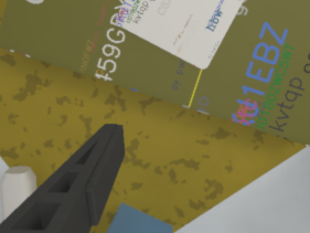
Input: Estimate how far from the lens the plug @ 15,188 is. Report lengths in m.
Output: 0.198 m
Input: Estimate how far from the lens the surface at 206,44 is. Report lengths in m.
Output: 0.152 m
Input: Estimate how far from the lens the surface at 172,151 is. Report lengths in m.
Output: 0.192 m
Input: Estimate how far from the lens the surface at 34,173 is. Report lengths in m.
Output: 0.205 m
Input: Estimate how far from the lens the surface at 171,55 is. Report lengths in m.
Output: 0.157 m
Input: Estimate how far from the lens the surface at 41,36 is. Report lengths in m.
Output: 0.164 m
